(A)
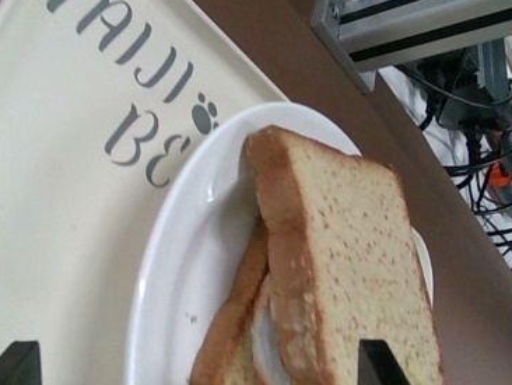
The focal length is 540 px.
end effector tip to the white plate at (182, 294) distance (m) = 0.066
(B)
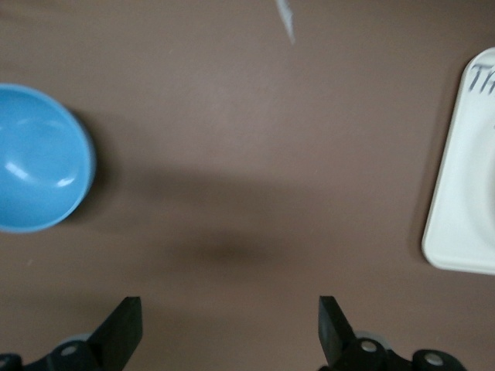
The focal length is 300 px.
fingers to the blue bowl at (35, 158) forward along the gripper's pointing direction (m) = 0.159
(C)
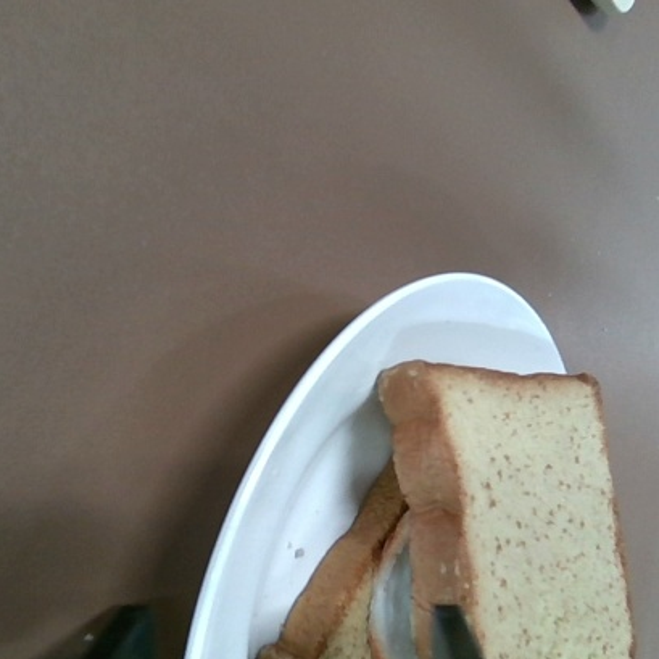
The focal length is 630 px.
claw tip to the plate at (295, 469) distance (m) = 0.043
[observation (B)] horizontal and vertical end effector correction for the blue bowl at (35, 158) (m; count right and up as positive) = (-0.219, 0.081)
